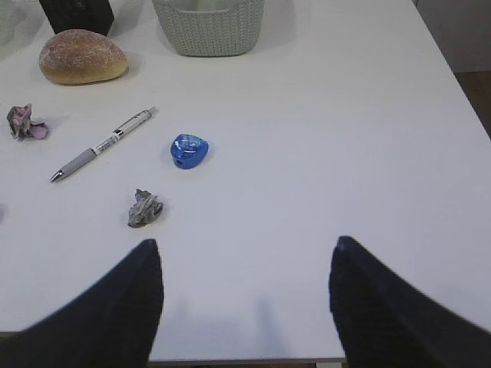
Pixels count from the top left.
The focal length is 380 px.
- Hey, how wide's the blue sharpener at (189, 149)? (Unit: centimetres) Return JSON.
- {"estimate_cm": 4.2}
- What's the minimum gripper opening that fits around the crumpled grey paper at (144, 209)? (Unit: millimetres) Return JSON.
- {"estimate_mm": 28}
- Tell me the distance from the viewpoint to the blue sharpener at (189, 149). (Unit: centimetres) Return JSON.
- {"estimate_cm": 41.4}
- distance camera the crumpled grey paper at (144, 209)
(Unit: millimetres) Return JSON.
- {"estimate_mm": 371}
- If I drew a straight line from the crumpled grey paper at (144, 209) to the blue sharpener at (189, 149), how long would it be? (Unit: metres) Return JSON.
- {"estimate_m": 0.084}
